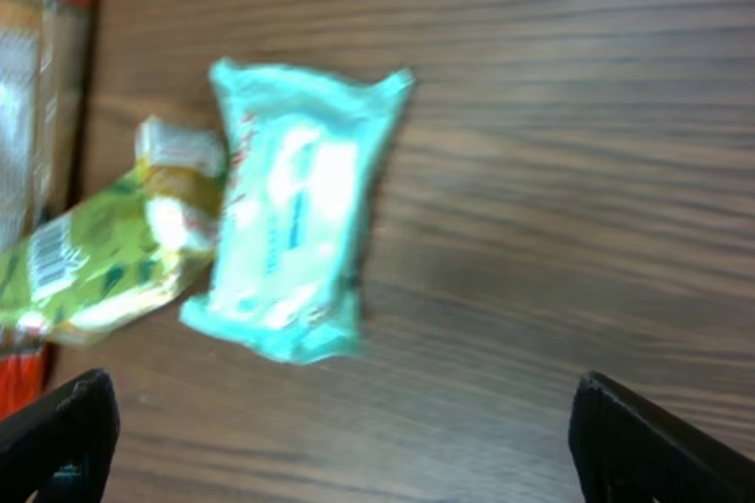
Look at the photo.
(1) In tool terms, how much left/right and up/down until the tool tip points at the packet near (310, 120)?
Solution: Left 1.3 cm, up 1.5 cm
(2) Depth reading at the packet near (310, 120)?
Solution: 20.8 cm
